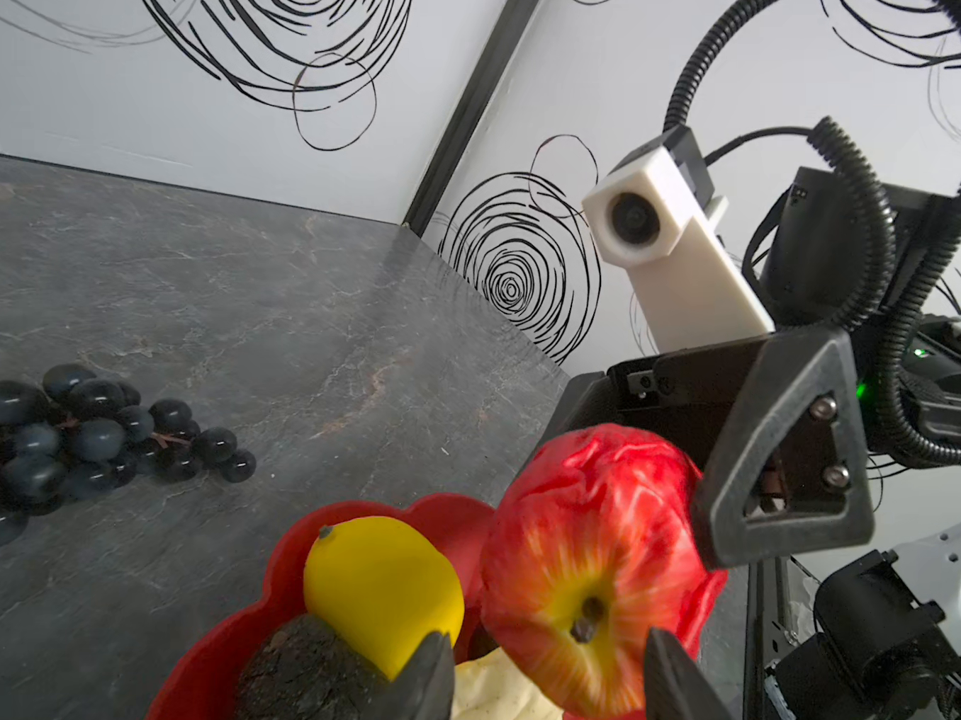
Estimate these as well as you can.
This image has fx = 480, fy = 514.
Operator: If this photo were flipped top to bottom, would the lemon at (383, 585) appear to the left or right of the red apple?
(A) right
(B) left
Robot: (B) left
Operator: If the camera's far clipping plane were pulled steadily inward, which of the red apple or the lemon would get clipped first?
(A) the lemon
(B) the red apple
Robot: (A) the lemon
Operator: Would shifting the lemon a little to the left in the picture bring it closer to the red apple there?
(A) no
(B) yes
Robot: (A) no
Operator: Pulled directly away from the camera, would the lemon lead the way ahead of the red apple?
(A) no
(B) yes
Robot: (B) yes
